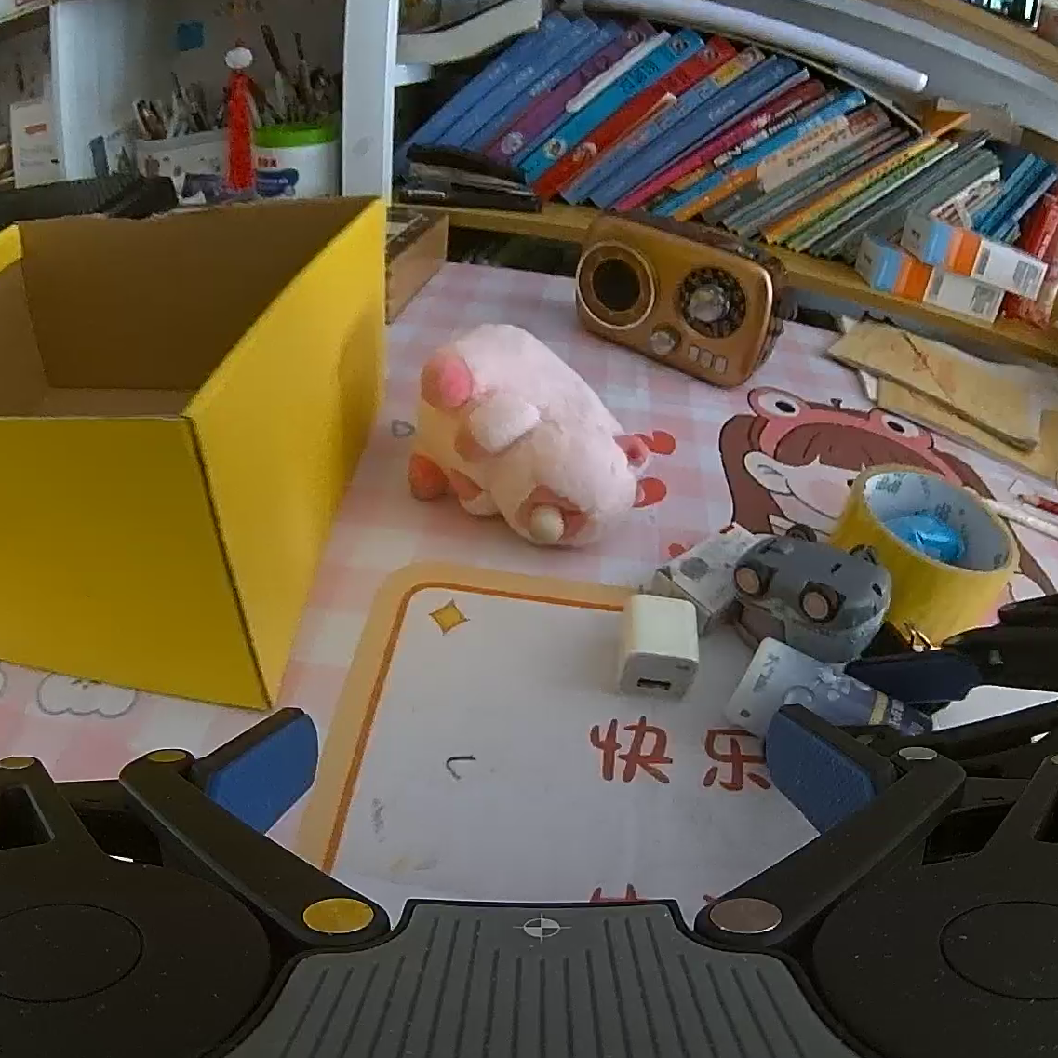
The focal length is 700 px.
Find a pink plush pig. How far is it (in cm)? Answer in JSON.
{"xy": [534, 452], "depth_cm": 27.5}
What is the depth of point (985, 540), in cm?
29.8
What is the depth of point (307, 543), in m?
0.261
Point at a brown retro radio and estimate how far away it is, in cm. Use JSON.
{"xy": [683, 299], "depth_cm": 41.7}
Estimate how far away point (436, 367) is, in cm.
26.5
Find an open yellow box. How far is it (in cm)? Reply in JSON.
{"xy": [78, 508], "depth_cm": 16.3}
